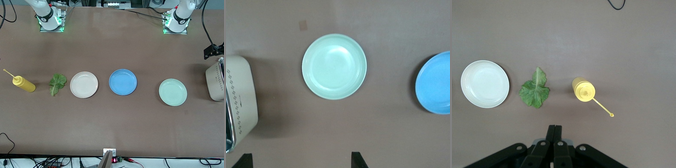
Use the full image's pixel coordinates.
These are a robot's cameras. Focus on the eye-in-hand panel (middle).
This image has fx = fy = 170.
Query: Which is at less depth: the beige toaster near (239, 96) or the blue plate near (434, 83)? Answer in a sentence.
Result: Out of the beige toaster near (239, 96) and the blue plate near (434, 83), closest to the camera is the beige toaster.
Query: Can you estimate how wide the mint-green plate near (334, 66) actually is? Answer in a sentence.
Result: The span of the mint-green plate near (334, 66) from edge to edge is 20 cm.
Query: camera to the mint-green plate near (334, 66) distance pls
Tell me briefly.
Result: The depth of the mint-green plate near (334, 66) is 53 cm.
